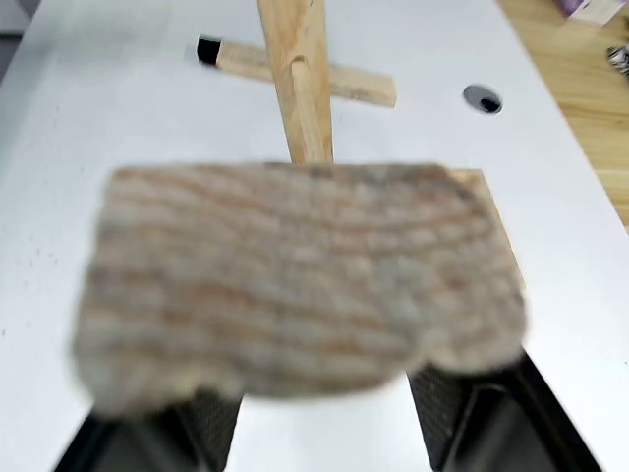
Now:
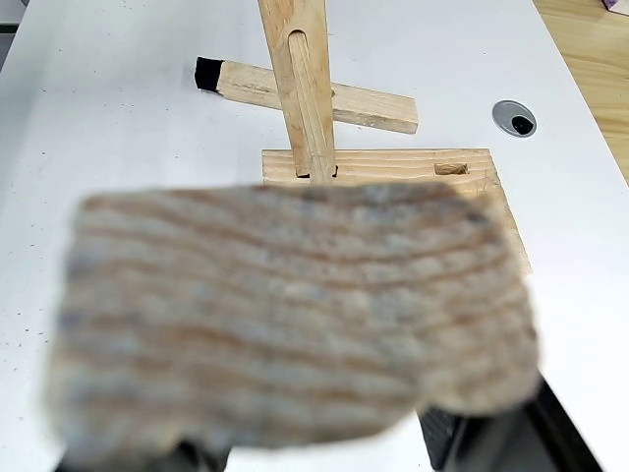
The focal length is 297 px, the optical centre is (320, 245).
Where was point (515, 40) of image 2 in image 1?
[483, 38]
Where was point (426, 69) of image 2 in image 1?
[404, 57]
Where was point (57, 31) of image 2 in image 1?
[73, 13]
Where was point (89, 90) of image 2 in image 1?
[100, 60]
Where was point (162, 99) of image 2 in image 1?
[166, 70]
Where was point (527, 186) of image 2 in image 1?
[494, 154]
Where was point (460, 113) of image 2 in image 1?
[434, 93]
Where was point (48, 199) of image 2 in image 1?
[58, 145]
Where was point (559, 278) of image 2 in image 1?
[525, 230]
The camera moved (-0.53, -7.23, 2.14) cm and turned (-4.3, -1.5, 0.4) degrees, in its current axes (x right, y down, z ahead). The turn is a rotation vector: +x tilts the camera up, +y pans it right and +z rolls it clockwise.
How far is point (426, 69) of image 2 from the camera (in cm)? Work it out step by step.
In image 1: (404, 57)
Lens distortion: small
With the camera's turn undone = (404, 57) rotated by (4.3, 1.5, -0.4) degrees = (416, 22)
Disparity in y = 22 - 69 = -47 px
Pixels from centre = 22 - 245 = -223 px
Depth = (focal length · move down - pixels from centre · move ahead) / disparity = (297 · (-7.23) - (-223) · 2.14) / (-47) = (-2147.31 - (-477.22)) / (-47) = -1670.09 / (-47) = 35.5 cm
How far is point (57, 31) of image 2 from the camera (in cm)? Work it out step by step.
In image 1: (73, 13)
Lens distortion: too large to triangulate
Depth by eye ≈ 31.9 cm
